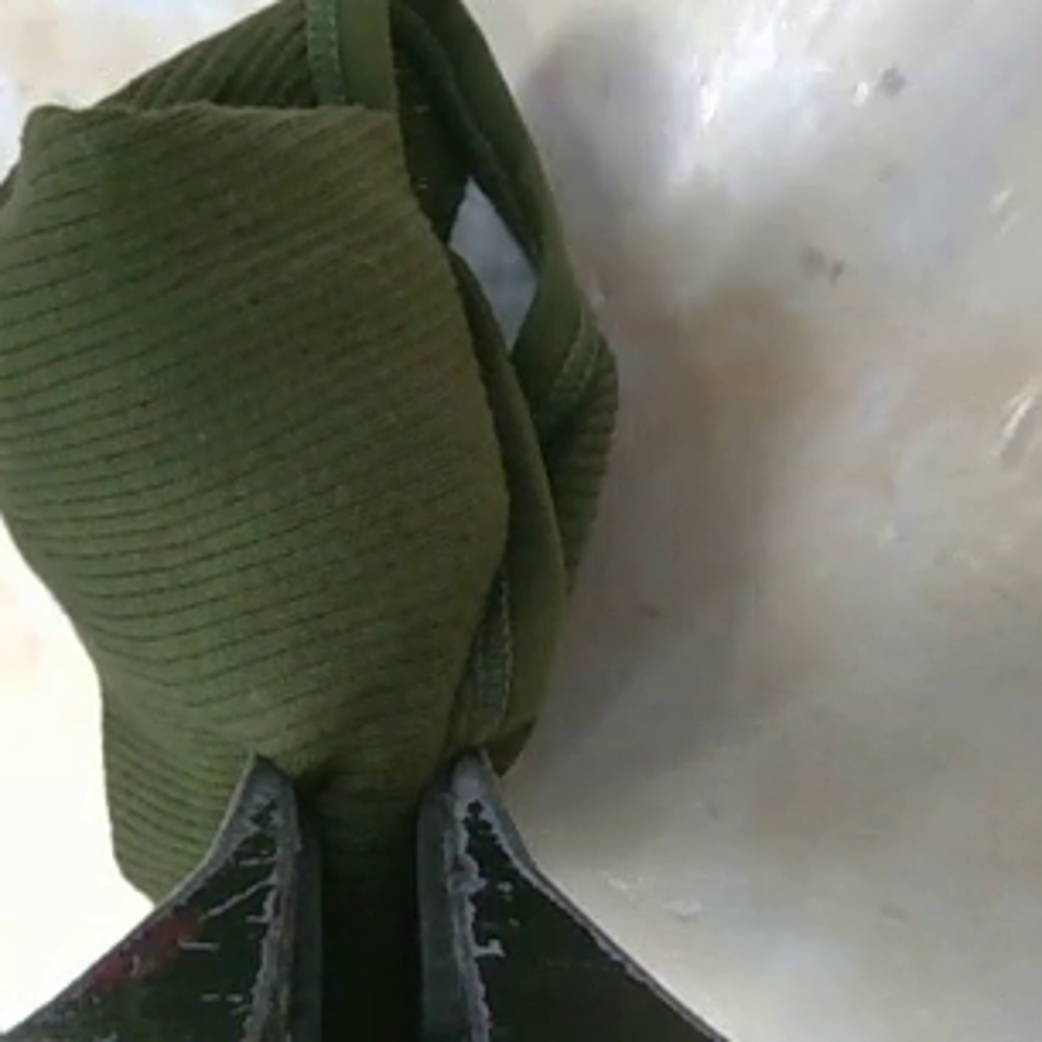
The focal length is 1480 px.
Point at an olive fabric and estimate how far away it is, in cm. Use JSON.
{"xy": [292, 459], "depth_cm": 12.8}
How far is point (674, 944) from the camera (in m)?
0.170
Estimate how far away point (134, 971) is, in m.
0.088
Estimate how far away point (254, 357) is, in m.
0.128
